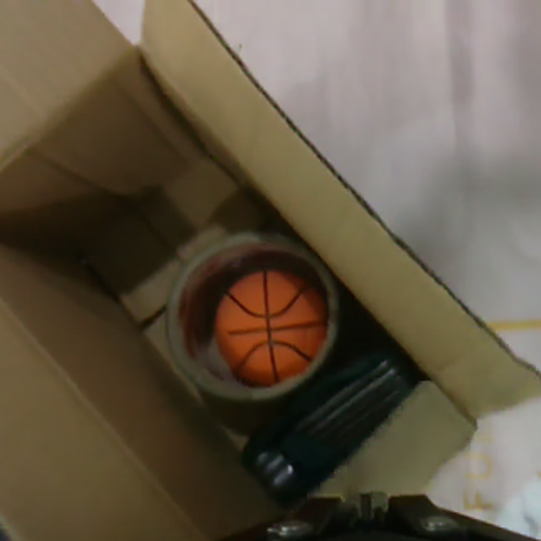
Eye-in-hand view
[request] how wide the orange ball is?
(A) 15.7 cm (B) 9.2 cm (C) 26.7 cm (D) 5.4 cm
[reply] D
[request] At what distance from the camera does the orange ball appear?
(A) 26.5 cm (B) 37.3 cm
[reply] B
